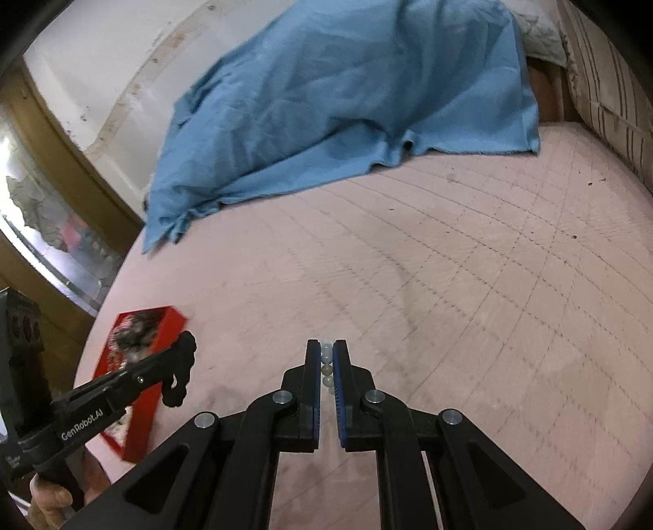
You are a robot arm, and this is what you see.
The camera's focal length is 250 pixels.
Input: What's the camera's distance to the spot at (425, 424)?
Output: 0.065 m
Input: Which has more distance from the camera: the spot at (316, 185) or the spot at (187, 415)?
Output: The spot at (316, 185)
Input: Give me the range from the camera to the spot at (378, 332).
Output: 0.198 m
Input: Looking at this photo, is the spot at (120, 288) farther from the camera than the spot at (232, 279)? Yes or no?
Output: Yes
